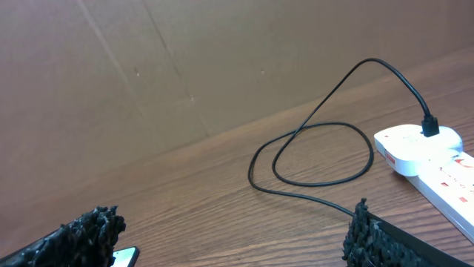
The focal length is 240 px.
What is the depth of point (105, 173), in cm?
73.2
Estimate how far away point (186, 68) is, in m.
0.59
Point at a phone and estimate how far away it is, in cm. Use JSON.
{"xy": [132, 251], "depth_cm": 36.5}
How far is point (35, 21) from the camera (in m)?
0.57
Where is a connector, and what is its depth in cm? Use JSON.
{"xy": [430, 126], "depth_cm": 26.0}
